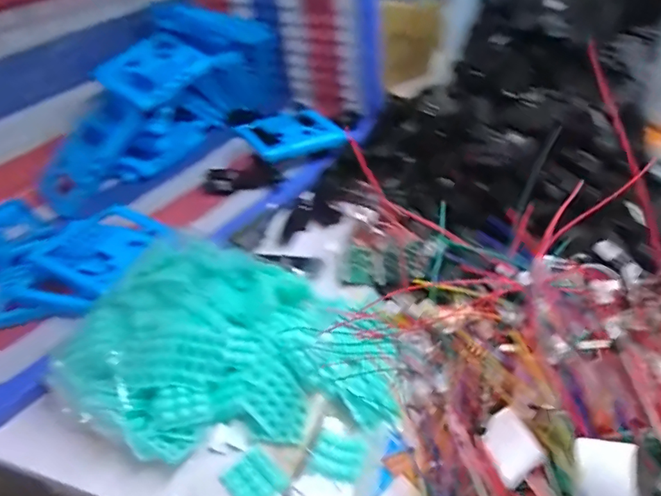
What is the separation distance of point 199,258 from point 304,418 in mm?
245

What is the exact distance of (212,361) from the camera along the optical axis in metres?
0.537

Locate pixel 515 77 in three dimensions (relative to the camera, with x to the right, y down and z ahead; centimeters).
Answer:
(31.5, -29.1, 83.9)

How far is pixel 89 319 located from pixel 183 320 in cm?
11.2

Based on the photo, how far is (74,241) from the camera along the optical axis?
704 millimetres

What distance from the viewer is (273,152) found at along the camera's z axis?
34.51 inches

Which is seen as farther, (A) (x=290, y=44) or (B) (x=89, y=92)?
(A) (x=290, y=44)

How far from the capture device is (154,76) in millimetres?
865

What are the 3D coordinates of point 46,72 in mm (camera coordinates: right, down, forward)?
(-517, -320, 917)

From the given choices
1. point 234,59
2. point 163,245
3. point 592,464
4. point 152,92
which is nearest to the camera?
point 592,464

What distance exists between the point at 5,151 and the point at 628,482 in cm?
100.0

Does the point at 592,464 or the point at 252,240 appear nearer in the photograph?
the point at 592,464

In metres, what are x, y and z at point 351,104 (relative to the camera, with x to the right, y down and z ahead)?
(0.041, -0.286, 0.992)

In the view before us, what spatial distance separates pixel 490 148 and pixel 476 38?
25.3cm

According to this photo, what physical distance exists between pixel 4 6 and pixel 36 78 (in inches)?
4.69

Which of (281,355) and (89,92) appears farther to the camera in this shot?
(89,92)

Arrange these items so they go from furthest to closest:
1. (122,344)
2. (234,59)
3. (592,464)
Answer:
1. (234,59)
2. (122,344)
3. (592,464)

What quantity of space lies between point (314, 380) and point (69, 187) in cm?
56.4

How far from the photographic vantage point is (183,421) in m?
0.499

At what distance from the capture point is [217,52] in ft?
3.221

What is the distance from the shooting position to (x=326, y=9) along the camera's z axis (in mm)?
954

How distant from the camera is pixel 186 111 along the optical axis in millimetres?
966

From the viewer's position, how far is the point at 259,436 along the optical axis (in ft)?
1.708
